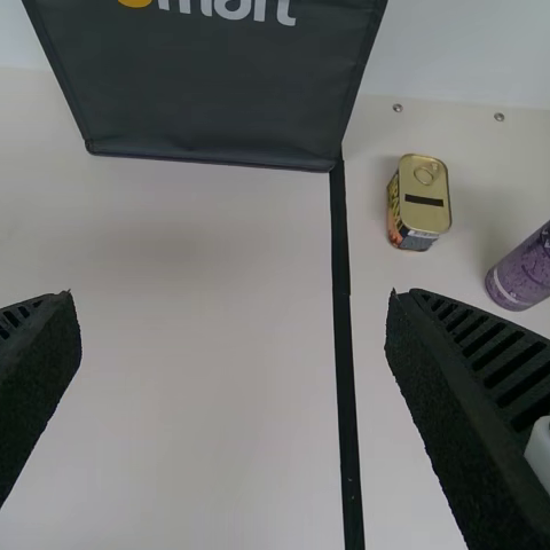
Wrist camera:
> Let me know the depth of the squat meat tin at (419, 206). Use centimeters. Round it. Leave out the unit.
48
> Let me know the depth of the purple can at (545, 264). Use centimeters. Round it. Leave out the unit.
40
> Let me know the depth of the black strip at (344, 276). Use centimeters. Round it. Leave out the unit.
48
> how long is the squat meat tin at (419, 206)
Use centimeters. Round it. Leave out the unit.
11
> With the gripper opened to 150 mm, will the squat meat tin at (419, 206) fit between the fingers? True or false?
True.
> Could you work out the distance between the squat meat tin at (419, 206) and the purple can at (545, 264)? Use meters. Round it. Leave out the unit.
0.13
